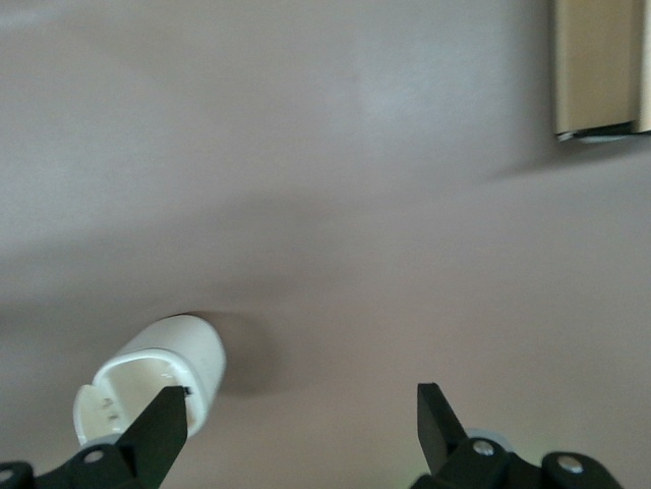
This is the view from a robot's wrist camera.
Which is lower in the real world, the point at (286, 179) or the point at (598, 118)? point at (286, 179)
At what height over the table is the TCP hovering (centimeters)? 41.7
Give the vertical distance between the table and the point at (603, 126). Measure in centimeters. 9.5
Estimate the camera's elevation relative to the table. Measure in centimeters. 55.4
